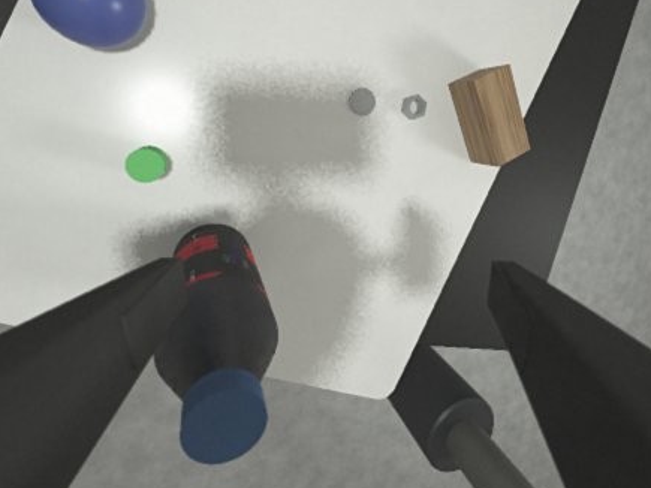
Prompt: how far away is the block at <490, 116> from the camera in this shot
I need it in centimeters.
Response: 31.0 cm

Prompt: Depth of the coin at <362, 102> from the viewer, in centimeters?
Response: 31.4 cm

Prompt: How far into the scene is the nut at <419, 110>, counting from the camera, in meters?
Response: 0.327 m

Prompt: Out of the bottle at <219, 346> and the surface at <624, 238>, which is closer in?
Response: The bottle at <219, 346>

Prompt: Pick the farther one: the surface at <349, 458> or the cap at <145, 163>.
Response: The surface at <349, 458>

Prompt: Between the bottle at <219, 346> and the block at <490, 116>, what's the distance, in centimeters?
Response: 27.5 cm

